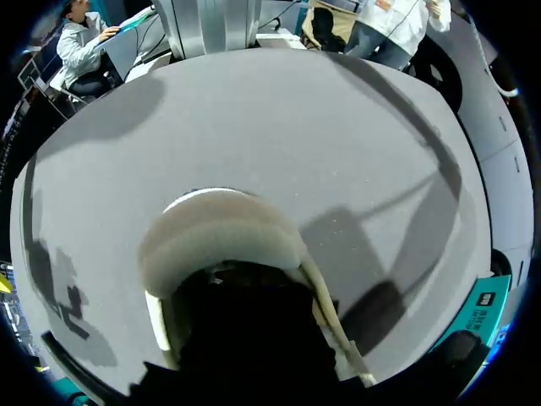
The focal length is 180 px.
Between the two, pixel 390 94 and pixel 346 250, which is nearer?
pixel 346 250

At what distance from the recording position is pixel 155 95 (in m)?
0.186

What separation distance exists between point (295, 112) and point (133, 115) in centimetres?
21.9

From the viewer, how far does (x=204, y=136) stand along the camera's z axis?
17.4 centimetres

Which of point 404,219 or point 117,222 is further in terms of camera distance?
point 404,219

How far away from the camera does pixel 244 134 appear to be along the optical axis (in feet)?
0.585

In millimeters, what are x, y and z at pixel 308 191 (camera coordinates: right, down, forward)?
(42, -11, 169)

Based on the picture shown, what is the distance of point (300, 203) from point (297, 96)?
14.2cm

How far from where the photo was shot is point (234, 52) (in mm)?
219

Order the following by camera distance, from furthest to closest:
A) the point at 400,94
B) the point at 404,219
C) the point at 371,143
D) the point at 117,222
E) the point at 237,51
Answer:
the point at 400,94
the point at 237,51
the point at 371,143
the point at 404,219
the point at 117,222

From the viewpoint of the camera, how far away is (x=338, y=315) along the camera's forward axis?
0.141 metres

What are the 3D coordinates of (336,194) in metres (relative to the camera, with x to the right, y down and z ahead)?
(0.072, -0.009, 0.172)

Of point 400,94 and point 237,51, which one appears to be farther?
point 400,94

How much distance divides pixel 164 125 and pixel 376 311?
1.068 feet

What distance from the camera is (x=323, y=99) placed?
204 millimetres

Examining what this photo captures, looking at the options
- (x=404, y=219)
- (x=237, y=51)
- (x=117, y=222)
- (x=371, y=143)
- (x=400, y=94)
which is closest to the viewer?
(x=117, y=222)

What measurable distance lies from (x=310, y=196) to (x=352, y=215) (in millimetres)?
49

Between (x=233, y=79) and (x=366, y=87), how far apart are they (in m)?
0.225

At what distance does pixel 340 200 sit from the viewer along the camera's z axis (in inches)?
6.70

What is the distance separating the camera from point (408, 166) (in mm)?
195

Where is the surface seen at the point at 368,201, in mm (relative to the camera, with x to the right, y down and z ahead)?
(115, -1, 174)

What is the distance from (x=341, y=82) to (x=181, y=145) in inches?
10.10

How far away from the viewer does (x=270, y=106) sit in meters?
0.192
